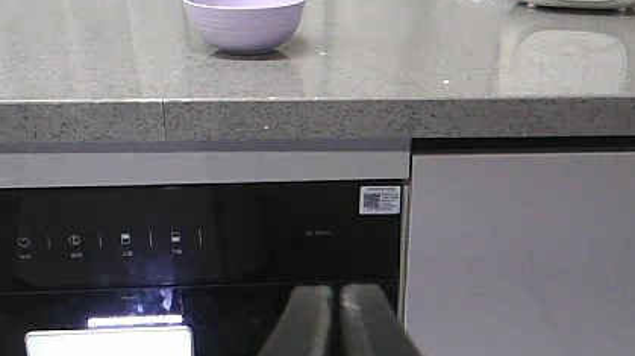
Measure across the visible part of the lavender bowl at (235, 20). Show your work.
Physical size: about 11.3 cm
Edge pixels: (191, 20), (299, 20)
Apparent size = 299 - 191 = 108 px
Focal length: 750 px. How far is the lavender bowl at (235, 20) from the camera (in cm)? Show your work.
Depth = focal length * physical size / apparent size = 750 * 11.3 / 108 = 78.5 cm
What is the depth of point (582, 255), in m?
0.771
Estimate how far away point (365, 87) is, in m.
0.712
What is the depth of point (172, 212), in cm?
72.8
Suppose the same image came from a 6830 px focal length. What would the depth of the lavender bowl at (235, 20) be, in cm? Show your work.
Depth = focal length * physical size / apparent size = 6830 * 11.3 / 108 = 714.6 cm
